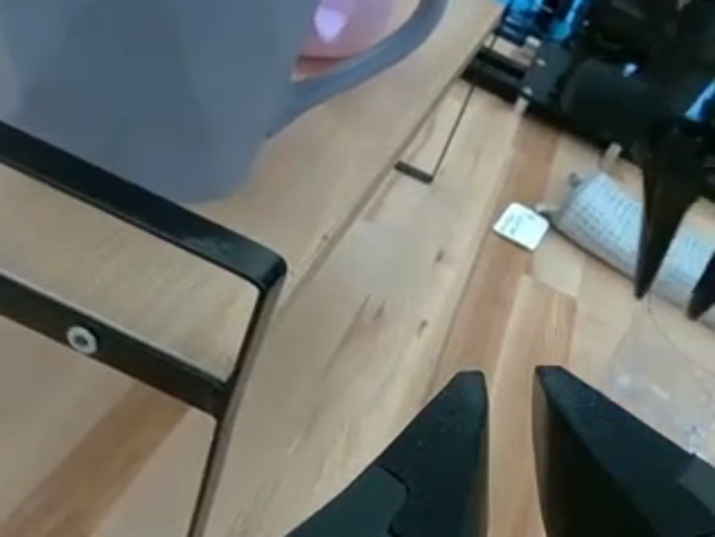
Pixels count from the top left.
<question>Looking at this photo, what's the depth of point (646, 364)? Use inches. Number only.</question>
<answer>19.7</answer>
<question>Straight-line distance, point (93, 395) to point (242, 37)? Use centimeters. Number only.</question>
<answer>21.6</answer>
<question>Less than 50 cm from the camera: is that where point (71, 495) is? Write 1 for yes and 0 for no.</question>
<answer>1</answer>
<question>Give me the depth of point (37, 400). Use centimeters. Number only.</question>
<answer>33.3</answer>
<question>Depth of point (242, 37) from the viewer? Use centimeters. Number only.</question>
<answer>18.3</answer>
